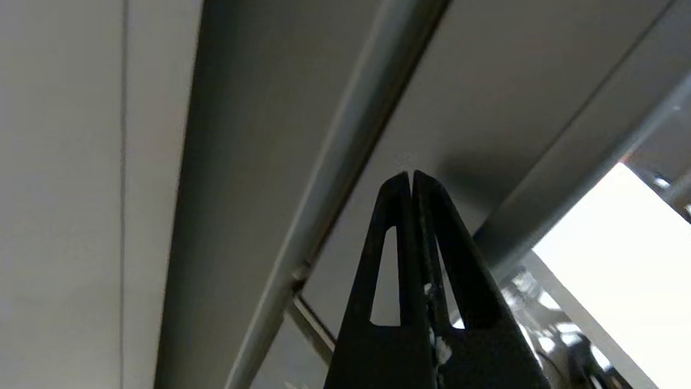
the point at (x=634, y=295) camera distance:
77.6 cm
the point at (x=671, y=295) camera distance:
80.6 cm
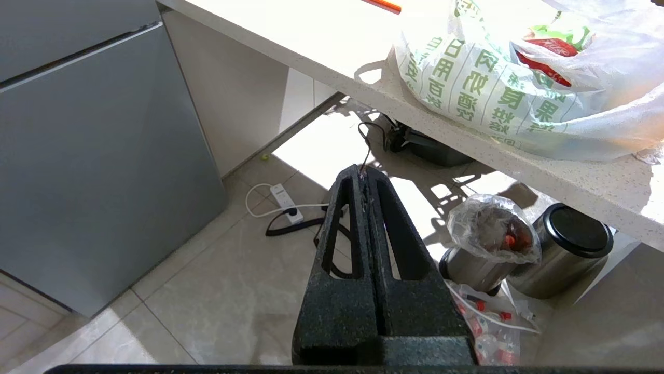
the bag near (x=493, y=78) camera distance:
40.4 cm
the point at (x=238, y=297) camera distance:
120.8 cm
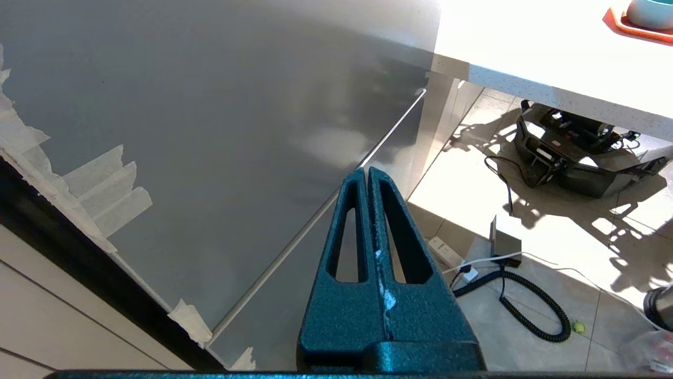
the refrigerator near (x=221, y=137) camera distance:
28.3 cm
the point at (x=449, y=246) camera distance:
135.8 cm
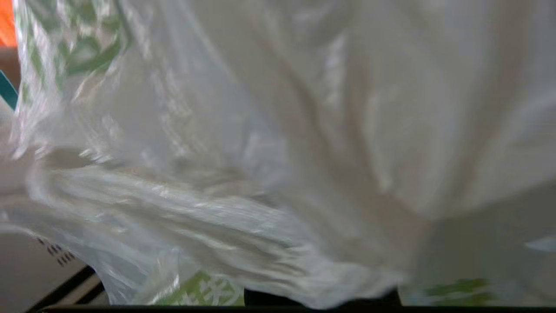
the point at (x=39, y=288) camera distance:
77.7 cm
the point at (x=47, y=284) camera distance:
79.0 cm
